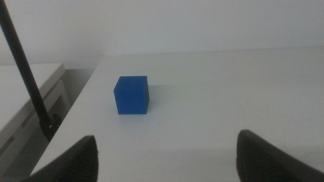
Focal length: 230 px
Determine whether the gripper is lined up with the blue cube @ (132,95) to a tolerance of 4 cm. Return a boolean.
False

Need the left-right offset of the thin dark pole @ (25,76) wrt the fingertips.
Left by 24.8 cm

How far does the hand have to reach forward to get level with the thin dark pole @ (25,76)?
29.6 cm

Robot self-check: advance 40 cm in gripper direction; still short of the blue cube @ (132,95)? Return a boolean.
False

